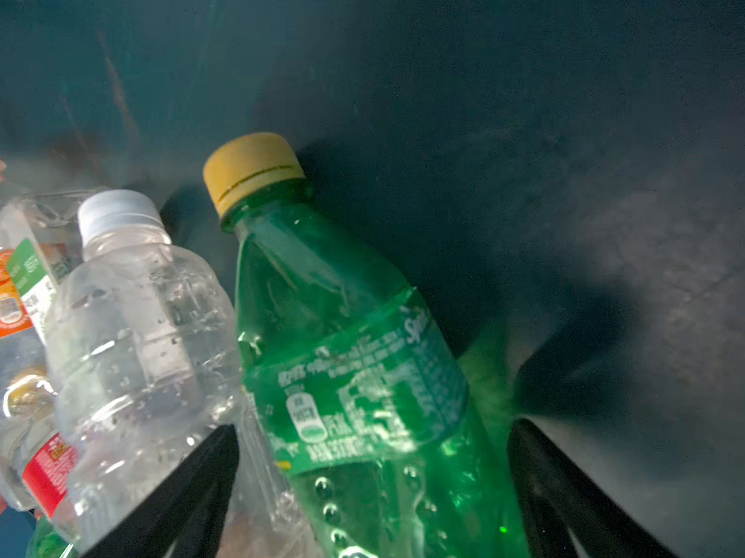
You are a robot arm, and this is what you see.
Determine whether a 6 centimeters forward translation of the gripper leaves the fingertips short of the point level with the yellow cap at x=255, y=161. Yes or no?
Answer: no
Tell me the name of whichever is farther from the gripper's fingertips, the orange-label bottle at x=1, y=312 or the white cap at x=114, y=210.
Answer: orange-label bottle
Which way, left or right, should the orange-label bottle at x=1, y=312 be dragged across the image to reach the yellow cap at x=255, y=161?
Answer: right
The orange-label bottle at x=1, y=312 is fixed in place; which horizontal direction should the lime-label bottle at x=356, y=382 be shifted to reach it?
Answer: left
